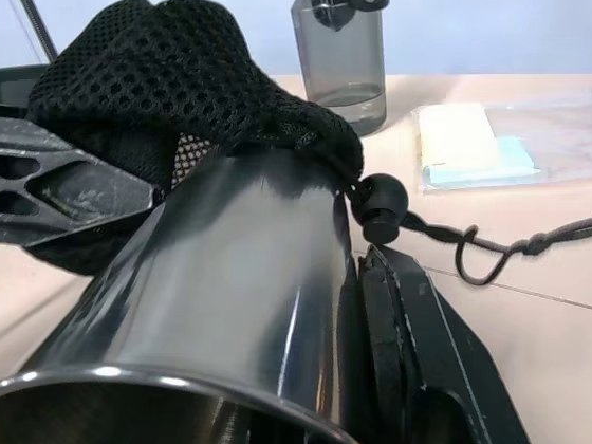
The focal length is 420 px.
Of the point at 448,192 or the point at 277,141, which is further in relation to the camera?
the point at 448,192

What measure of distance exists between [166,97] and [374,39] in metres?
0.334

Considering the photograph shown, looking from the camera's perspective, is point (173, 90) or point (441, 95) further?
point (441, 95)

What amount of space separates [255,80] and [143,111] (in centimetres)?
2.6

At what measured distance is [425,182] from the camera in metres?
0.319

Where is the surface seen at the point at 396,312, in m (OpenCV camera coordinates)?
(0.016, 0.014, 0.065)

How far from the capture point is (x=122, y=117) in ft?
0.286

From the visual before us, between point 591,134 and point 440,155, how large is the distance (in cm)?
12.5

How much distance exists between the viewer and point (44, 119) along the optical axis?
0.284 ft

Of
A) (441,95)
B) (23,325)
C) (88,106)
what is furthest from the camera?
(441,95)

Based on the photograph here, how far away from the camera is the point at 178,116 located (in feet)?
0.289

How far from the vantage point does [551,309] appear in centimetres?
19.8

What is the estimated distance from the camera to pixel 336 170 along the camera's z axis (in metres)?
0.101

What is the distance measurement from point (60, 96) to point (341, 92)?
0.340 metres

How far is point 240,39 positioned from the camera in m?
0.102

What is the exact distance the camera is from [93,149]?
0.088m

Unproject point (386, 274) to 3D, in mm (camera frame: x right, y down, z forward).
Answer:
(16, 9, 74)
